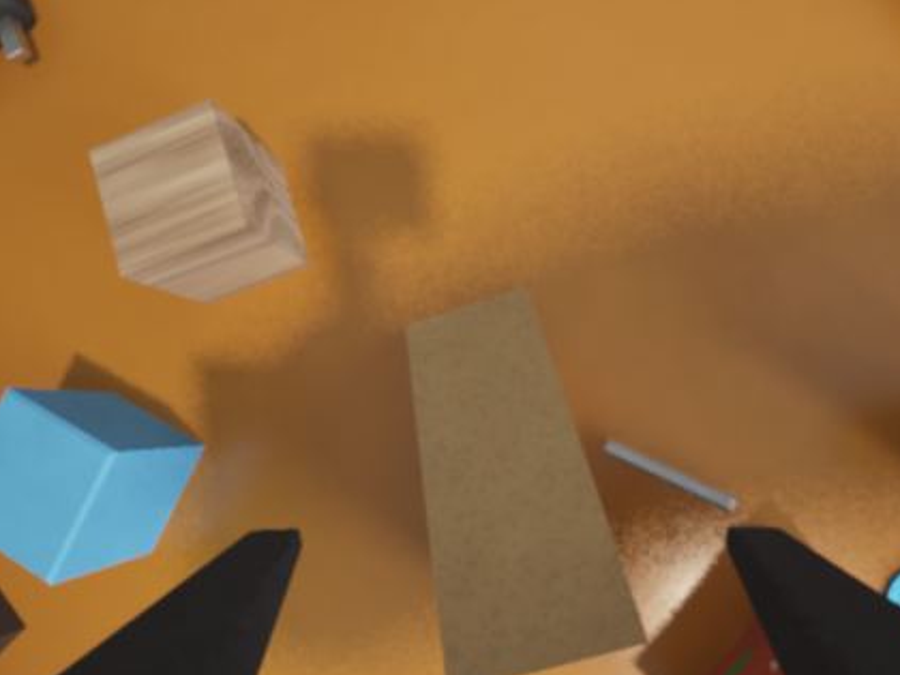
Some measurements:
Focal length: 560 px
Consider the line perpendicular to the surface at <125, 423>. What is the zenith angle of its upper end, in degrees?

90

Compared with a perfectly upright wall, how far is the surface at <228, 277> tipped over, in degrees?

0

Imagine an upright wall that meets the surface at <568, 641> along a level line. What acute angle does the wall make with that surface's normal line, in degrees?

34

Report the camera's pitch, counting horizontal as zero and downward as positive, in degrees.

76

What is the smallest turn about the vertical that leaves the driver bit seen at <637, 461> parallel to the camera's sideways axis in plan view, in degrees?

26

